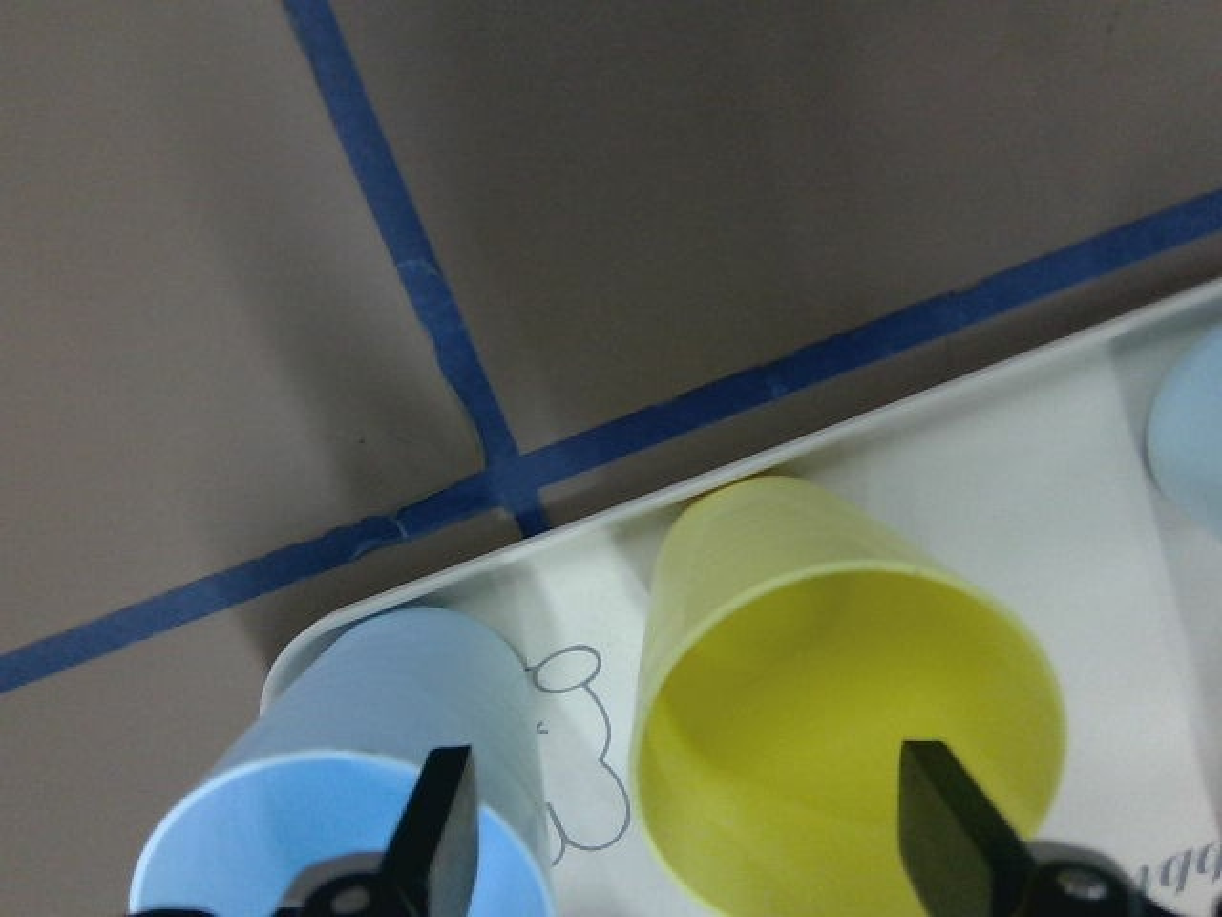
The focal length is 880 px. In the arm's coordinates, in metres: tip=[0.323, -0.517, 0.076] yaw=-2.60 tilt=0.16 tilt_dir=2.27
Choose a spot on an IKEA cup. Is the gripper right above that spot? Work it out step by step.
IKEA cup: pixel (812, 644)
Spot straight below the gripper: (654, 598)
Error right in the picture ≈ 0.041 m
Error up in the picture ≈ -0.008 m
Picture right, in the arm's axes = (cos(yaw), sin(yaw)) = (cos(-2.60), sin(-2.60)) = (-0.857, -0.516)
Picture up, in the arm's axes = (-sin(yaw), cos(yaw)) = (0.516, -0.857)
Move = error right × picture right + error up × picture up = 0.041 × (-0.857, -0.516) + (-0.008) × (0.516, -0.857) = (-0.039, -0.014) m
New position = tip + move = (0.323, -0.517) + (-0.039, -0.014) = (0.284, -0.531) m
Distance to move = √((-0.039)² + (-0.014)²) = 0.041 m
Lined up (within 0.02 m)? 0.041 ≥ 0.02, so no
